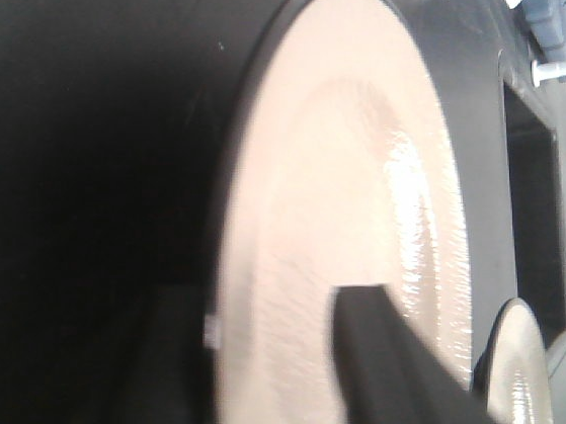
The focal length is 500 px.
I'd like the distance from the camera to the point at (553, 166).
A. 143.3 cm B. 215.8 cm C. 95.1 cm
C
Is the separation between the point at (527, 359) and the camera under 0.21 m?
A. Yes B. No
B
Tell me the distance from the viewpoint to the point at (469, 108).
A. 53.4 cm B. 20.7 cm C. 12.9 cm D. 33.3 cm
A
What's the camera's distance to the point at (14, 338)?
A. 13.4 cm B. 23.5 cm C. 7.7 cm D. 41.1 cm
A
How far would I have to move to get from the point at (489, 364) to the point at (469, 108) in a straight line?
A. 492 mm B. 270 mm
B
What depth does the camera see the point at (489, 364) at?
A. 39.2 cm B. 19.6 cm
A
